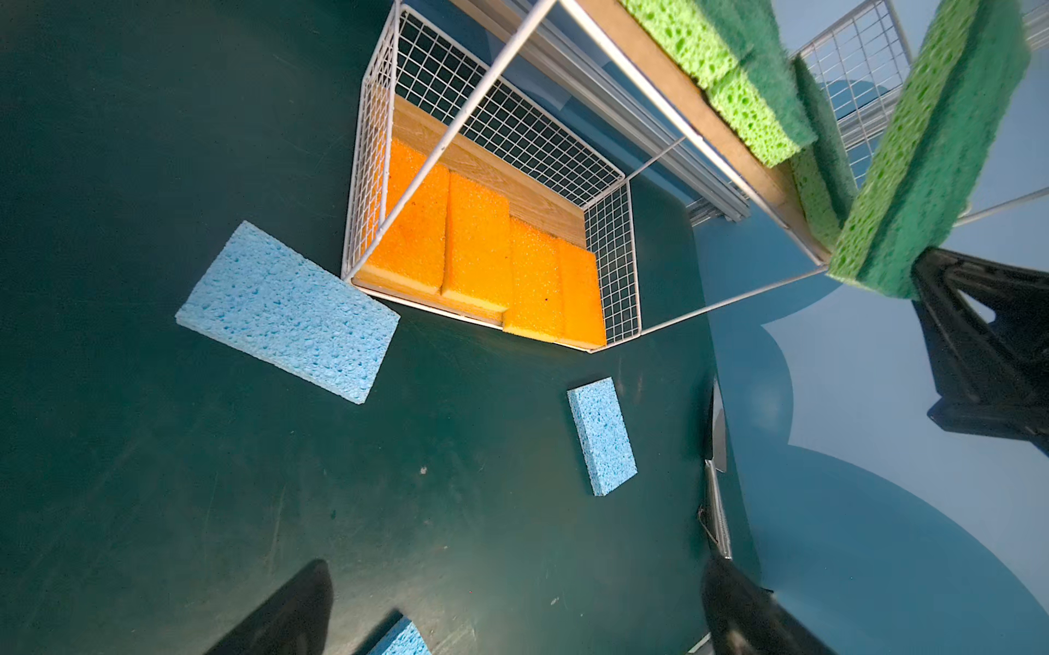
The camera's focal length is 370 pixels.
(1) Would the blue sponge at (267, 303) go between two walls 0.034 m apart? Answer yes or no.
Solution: no
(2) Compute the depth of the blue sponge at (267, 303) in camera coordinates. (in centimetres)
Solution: It's 24.3 cm away.
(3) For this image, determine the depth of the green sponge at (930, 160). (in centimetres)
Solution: Depth: 15.9 cm.
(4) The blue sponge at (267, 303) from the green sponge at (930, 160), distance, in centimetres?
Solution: Straight line: 35.7 cm.
